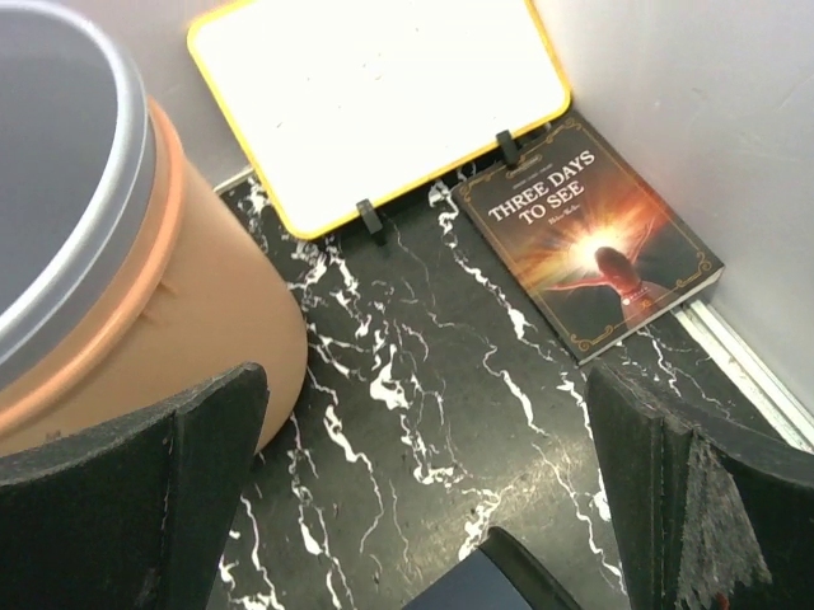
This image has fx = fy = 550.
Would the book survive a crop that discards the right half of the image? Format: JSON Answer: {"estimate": "no"}
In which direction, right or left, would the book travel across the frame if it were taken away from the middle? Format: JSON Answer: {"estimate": "right"}
